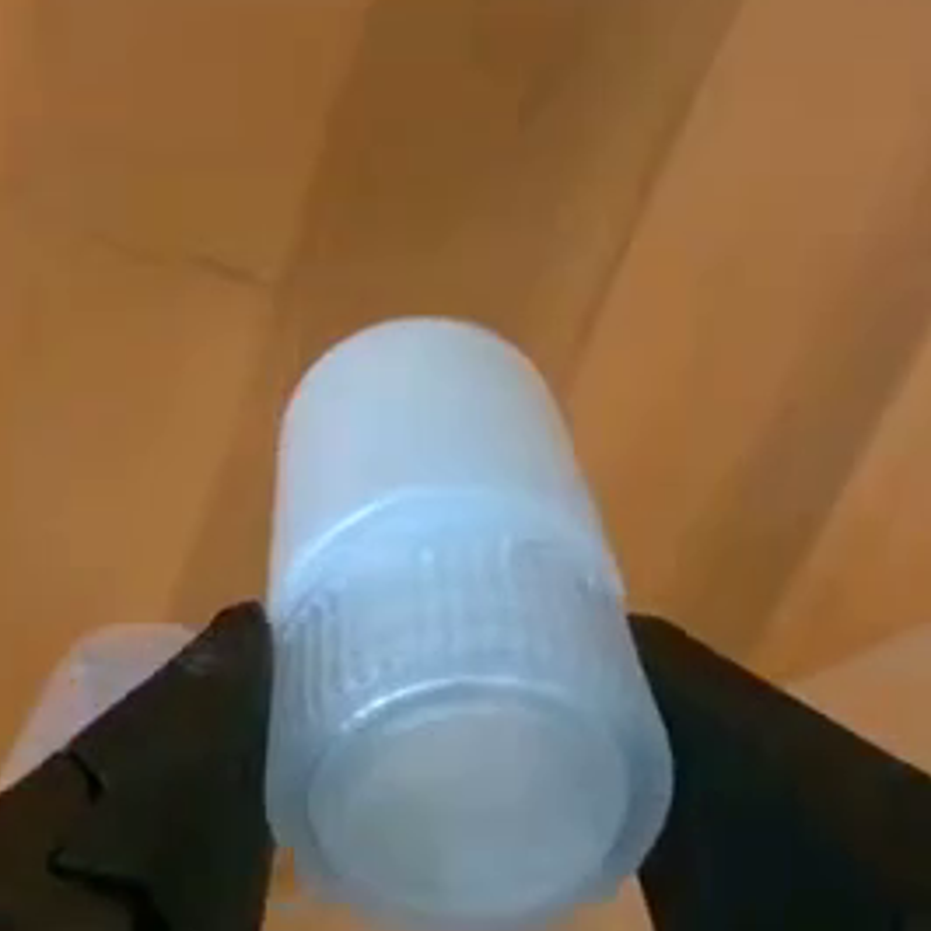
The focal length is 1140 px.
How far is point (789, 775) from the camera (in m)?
0.074
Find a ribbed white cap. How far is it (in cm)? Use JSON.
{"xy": [449, 680], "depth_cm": 8.8}
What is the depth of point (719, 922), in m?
0.084
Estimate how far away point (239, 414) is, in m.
0.169
